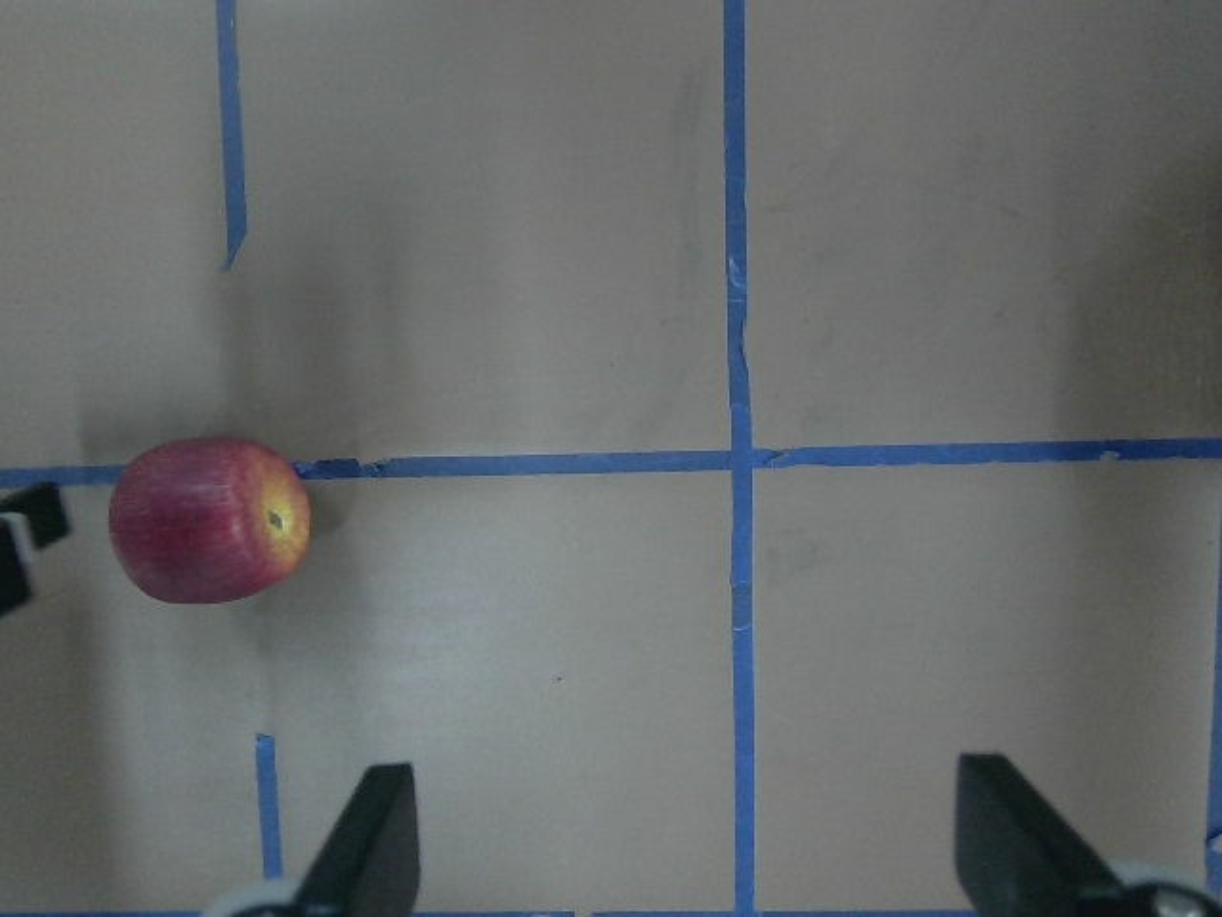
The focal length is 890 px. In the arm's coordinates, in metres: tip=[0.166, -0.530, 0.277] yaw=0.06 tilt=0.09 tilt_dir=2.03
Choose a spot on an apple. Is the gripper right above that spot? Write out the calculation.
Apple: at (210, 514)
Where the gripper would land: (661, 557)
Gap right in the image ≈ -0.194 m
Gap up in the image ≈ 0.032 m
Image right, in the arm's axes = (cos(yaw), sin(yaw)) = (cos(0.06), sin(0.06)) = (0.998, 0.060)
Image up, in the arm's axes = (-sin(yaw), cos(yaw)) = (-0.060, 0.998)
Move = gap right × image right + gap up × image up = -0.194 × (0.998, 0.060) + 0.032 × (-0.060, 0.998) = (-0.196, 0.020) m
Goal = tip + move = (0.166, -0.530) + (-0.196, 0.020) = (-0.030, -0.510) m
Distance to move = √((-0.196)² + 0.020²) = 0.197 m
Lined up (within 0.02 m)? 0.197 ≥ 0.02, so no
